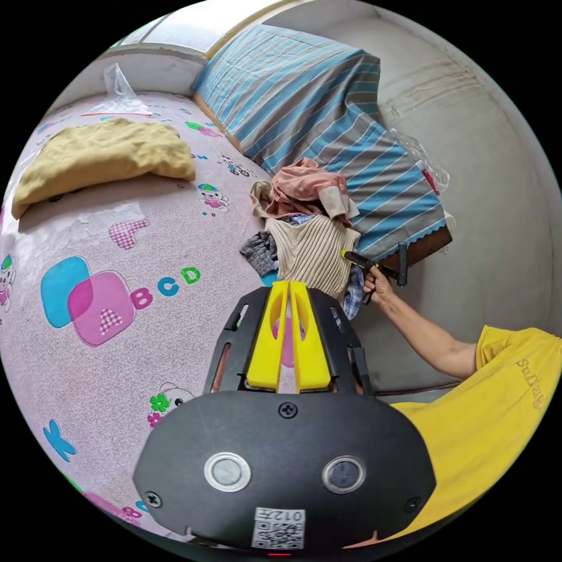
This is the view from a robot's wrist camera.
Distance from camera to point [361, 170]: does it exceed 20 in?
yes
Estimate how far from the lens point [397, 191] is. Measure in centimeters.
approximately 67.1 cm
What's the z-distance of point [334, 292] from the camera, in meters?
approximately 0.532 m
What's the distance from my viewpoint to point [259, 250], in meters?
approximately 0.546 m
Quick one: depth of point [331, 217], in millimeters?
approximately 533 mm
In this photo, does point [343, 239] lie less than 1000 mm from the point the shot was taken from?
yes
